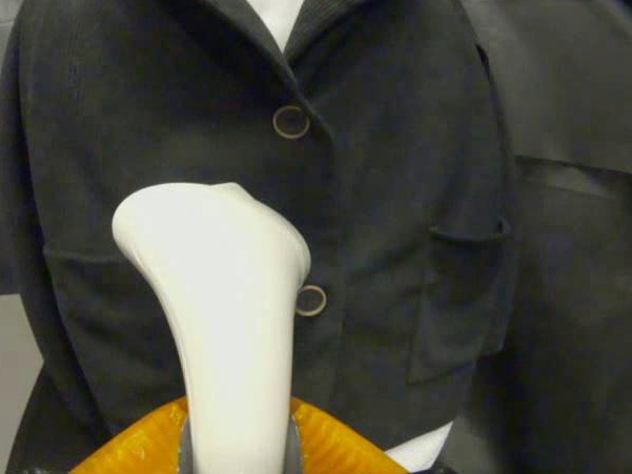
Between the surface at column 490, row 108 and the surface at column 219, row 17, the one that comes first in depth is the surface at column 219, row 17.
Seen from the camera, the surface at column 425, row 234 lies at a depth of 22.8 centimeters.
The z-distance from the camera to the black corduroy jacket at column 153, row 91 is 15.2 centimeters.
